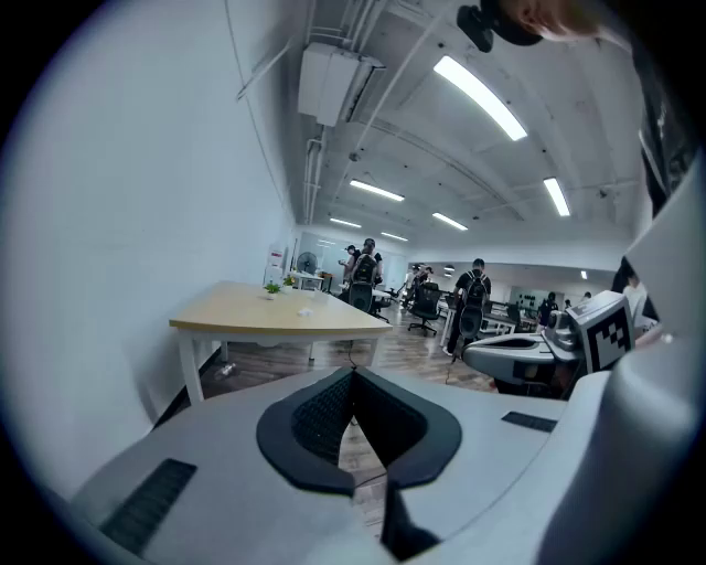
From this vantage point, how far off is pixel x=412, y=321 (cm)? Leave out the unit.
457.4

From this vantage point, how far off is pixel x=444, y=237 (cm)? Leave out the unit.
540.1

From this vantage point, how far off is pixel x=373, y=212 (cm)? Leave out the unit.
561.8

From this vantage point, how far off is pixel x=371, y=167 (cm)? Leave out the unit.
373.6

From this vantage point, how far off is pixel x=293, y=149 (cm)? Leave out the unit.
283.9

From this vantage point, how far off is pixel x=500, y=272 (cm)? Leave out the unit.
415.3

